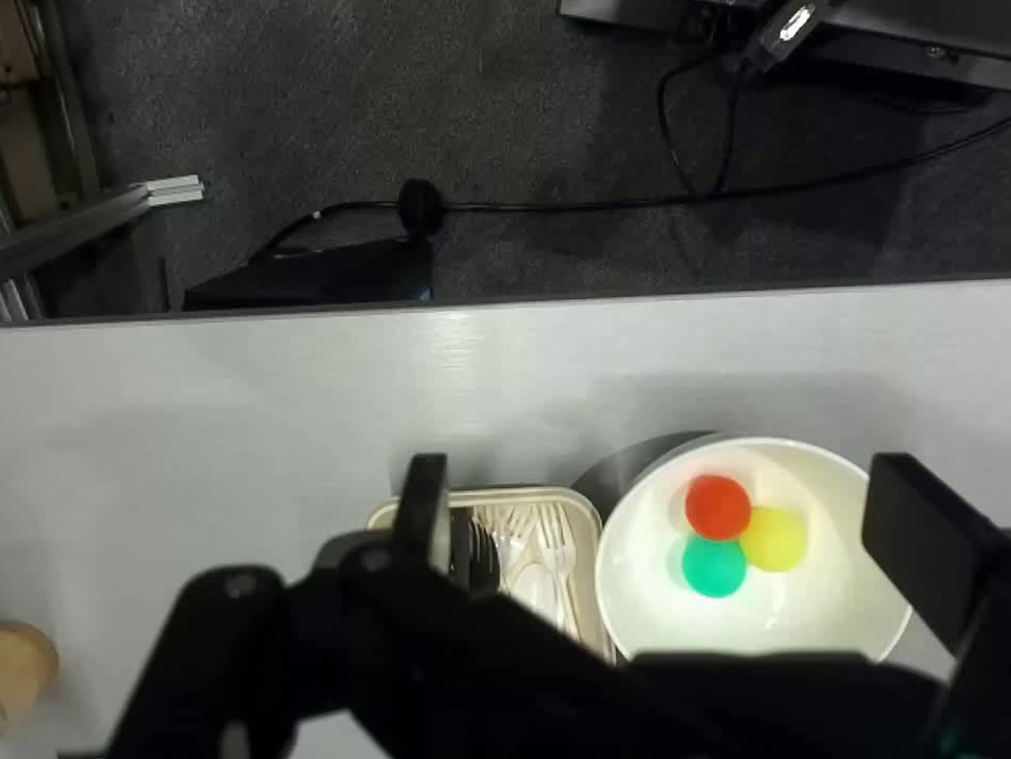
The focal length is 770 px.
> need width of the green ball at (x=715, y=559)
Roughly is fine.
4 centimeters
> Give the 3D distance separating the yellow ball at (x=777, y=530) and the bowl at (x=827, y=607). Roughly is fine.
6 centimeters
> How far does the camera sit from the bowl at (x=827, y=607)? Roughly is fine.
49 centimeters
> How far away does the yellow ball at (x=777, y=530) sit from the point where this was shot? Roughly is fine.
48 centimeters
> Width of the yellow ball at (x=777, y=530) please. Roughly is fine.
4 centimeters
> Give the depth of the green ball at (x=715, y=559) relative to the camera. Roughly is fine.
48 centimeters
